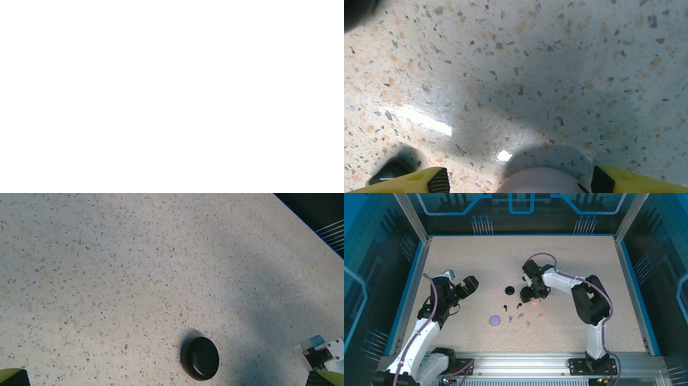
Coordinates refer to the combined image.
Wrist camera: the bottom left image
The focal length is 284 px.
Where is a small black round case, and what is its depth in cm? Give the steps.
Pixel: (198, 357)
Endpoints: (200, 337), (200, 380)
Size in the image = 380 - 337 = 43 px
Real size: about 4.7 cm
Distance = focal length * real size / size in the image = 284 * 4.7 / 43 = 31.0 cm
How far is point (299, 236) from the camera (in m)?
0.62
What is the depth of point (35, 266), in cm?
24.8
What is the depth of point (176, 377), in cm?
30.8
